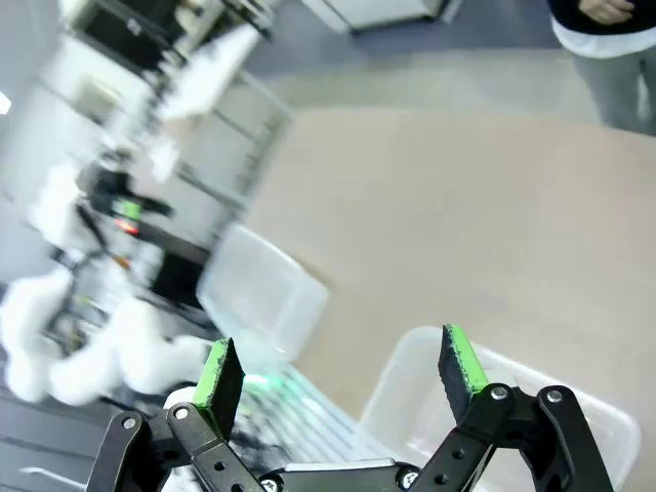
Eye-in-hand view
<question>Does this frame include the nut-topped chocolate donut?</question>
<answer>no</answer>
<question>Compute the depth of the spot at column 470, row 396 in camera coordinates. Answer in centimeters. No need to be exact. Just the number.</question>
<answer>10</answer>
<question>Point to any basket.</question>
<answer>column 399, row 384</answer>
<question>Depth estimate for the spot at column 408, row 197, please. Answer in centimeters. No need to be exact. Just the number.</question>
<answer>68</answer>
